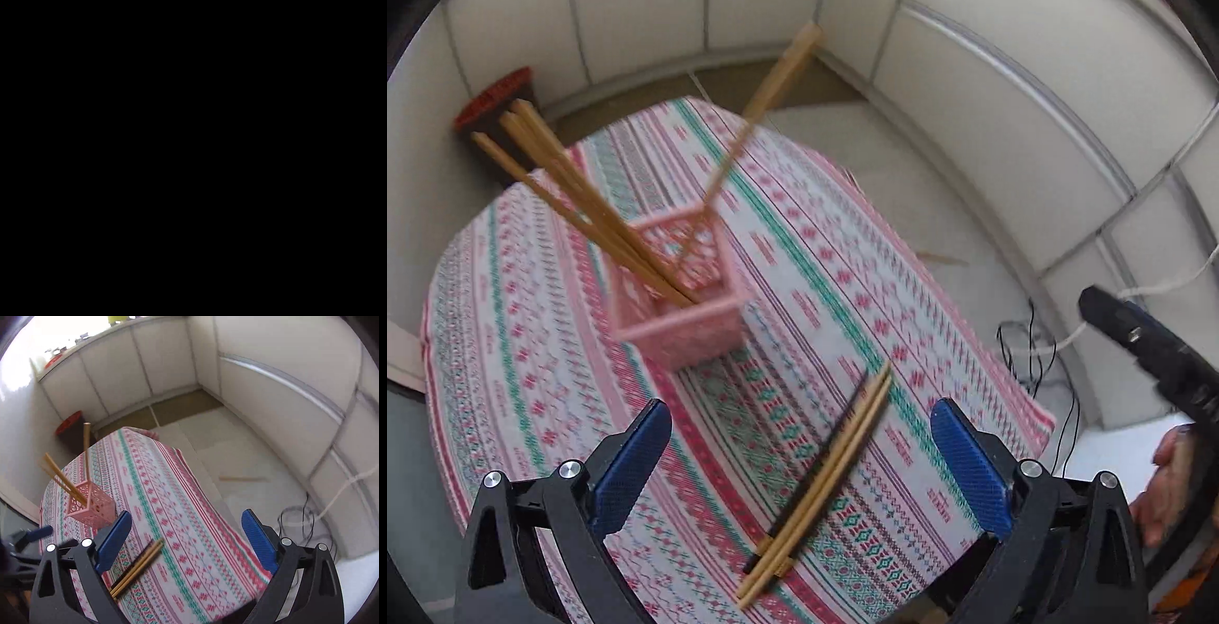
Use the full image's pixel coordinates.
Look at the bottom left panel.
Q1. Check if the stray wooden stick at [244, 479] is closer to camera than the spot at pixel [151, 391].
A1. Yes

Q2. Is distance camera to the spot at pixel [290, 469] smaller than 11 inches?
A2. No

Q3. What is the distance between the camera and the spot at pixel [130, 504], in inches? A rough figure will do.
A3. The camera is separated from the spot at pixel [130, 504] by 13 inches.

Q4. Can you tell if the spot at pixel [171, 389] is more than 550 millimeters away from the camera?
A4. Yes

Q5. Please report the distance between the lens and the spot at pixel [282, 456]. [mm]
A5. The range from the camera to the spot at pixel [282, 456] is 595 millimeters.

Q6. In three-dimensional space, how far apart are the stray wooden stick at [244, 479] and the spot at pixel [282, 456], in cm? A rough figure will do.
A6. The stray wooden stick at [244, 479] and the spot at pixel [282, 456] are 23 centimeters apart.

